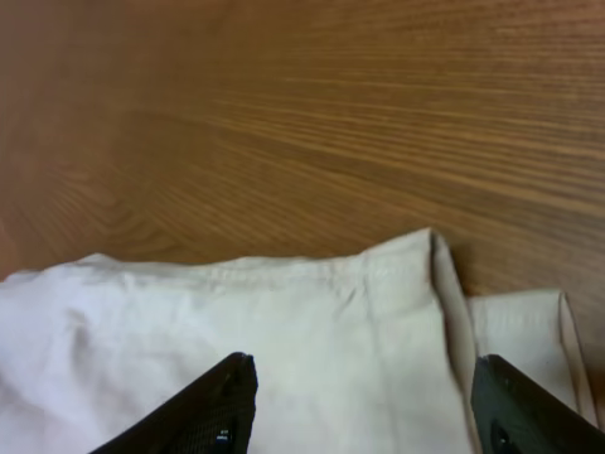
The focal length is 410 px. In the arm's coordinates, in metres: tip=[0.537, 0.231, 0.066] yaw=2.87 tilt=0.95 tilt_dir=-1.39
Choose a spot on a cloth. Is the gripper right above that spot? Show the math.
Cloth: at (311, 315)
Going straight down, the gripper lands at: (460, 384)
Error right in the image ≈ -0.064 m
Error up in the image ≈ 0.029 m
Image right, in the arm's axes = (cos(yaw), sin(yaw)) = (cos(2.87), sin(2.87)) = (-0.963, 0.268)
Image up, in the arm's axes = (-sin(yaw), cos(yaw)) = (-0.268, -0.963)
Move = error right × image right + error up × image up = -0.064 × (-0.963, 0.268) + 0.029 × (-0.268, -0.963) = (0.054, -0.045) m
Target = tip + move = (0.537, 0.231) + (0.054, -0.045) = (0.591, 0.186) m
Distance to move = √(0.054² + (-0.045)²) = 0.070 m
Lined up (within 0.02 m)? 0.070 ≥ 0.02, so no
